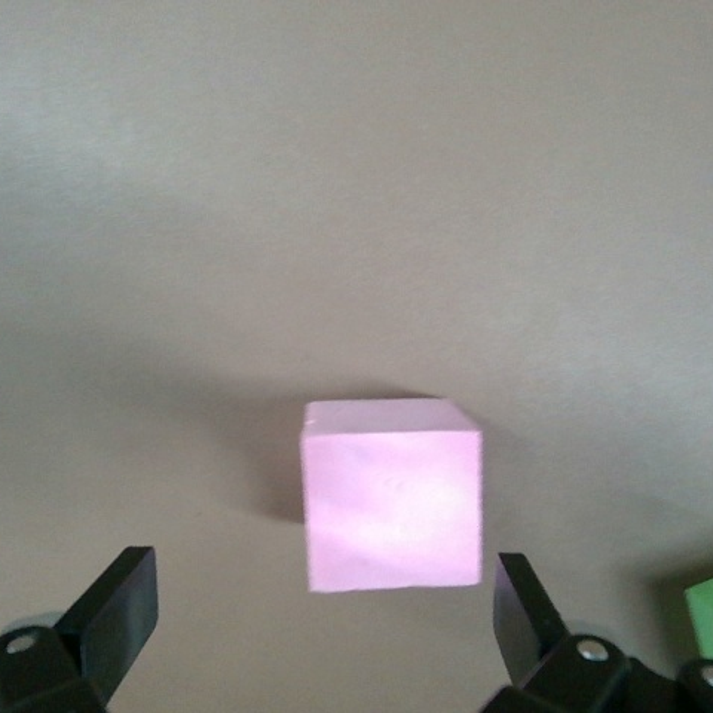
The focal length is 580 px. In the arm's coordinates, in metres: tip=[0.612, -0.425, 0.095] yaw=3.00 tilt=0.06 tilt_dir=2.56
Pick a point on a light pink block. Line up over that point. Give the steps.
Light pink block: pixel (391, 495)
Where the gripper would land: (327, 527)
Gap right in the picture ≈ 0.023 m
Gap up in the picture ≈ 0.010 m
Picture right, in the arm's axes = (cos(yaw), sin(yaw)) = (cos(3.00), sin(3.00)) = (-0.990, 0.141)
Picture up, in the arm's axes = (-sin(yaw), cos(yaw)) = (-0.141, -0.990)
Move = gap right · picture right + gap up · picture up = 0.023 · (-0.990, 0.141) + 0.010 · (-0.141, -0.990) = (-0.024, -0.007) m
New position = tip + move = (0.612, -0.425) + (-0.024, -0.007) = (0.588, -0.432) m
Distance to move = √((-0.024)² + (-0.007)²) = 0.025 m
Lined up already (within 0.02 m)? 0.025 ≥ 0.02, so no
